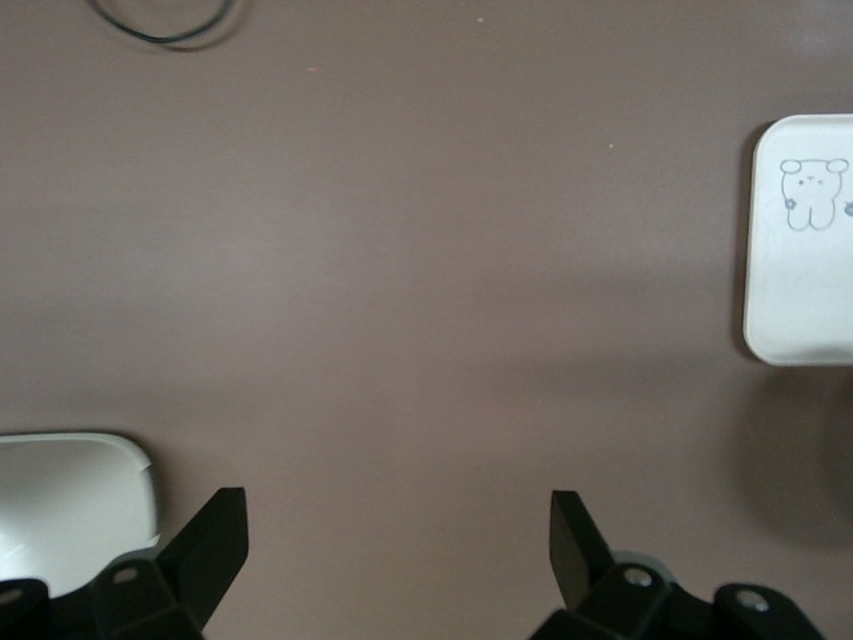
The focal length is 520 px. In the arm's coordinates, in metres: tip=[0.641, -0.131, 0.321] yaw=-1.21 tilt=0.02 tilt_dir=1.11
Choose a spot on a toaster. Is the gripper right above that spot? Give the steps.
Toaster: pixel (68, 502)
Where the gripper would land: (425, 366)
Offset right in the image ≈ -0.292 m
Offset up in the image ≈ -0.095 m
Image right, in the arm's axes = (cos(yaw), sin(yaw)) = (cos(-1.21), sin(-1.21)) = (0.353, -0.936)
Image up, in the arm's axes = (-sin(yaw), cos(yaw)) = (0.936, 0.353)
Move = offset right × image right + offset up × image up = -0.292 × (0.353, -0.936) + (-0.095) × (0.936, 0.353) = (-0.192, 0.240) m
Target = tip + move = (0.641, -0.131) + (-0.192, 0.240) = (0.449, 0.109) m
Distance to move = √((-0.192)² + 0.240²) = 0.307 m
Lined up (within 0.02 m)? 0.307 ≥ 0.02, so no
